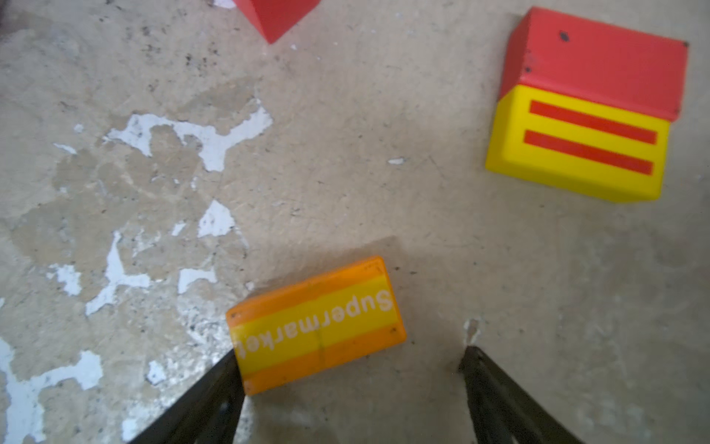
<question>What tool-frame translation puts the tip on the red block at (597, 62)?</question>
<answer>right: 9 cm; up: 9 cm; forward: 4 cm</answer>
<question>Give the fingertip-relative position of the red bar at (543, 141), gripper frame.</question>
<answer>right: 7 cm; up: 7 cm; forward: 3 cm</answer>
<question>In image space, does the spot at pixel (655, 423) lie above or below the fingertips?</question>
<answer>below</answer>
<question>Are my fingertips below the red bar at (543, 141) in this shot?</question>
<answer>yes</answer>
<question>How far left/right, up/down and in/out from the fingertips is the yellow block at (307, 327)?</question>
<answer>left: 2 cm; up: 2 cm; back: 0 cm</answer>
